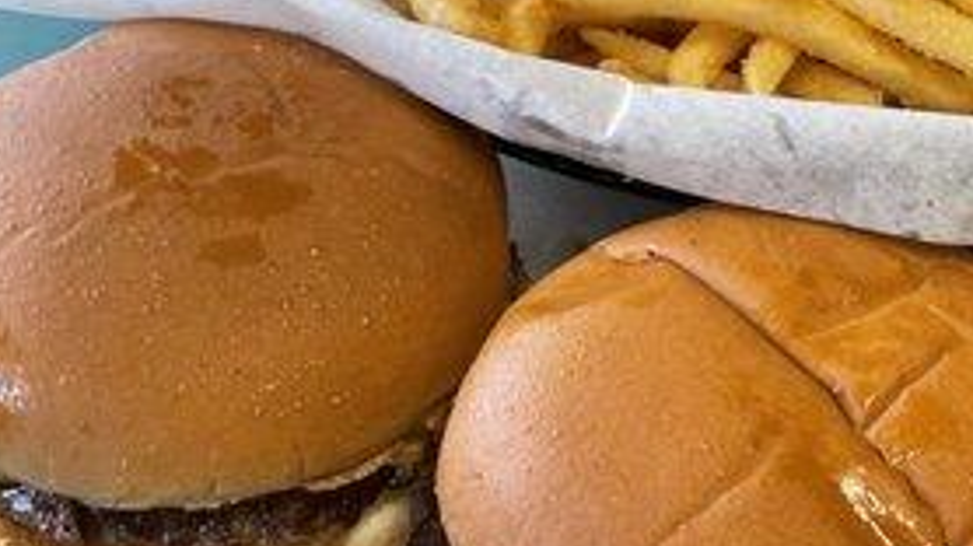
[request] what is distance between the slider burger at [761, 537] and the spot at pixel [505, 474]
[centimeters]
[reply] 4.1 centimeters.
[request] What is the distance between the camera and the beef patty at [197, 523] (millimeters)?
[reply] 434 millimeters.
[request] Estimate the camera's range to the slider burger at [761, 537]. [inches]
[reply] 15.5 inches.
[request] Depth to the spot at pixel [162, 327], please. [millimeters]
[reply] 426 millimeters.
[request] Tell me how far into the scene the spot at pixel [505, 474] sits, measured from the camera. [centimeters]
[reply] 40.6 centimeters.
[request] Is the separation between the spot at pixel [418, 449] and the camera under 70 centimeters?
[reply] Yes.
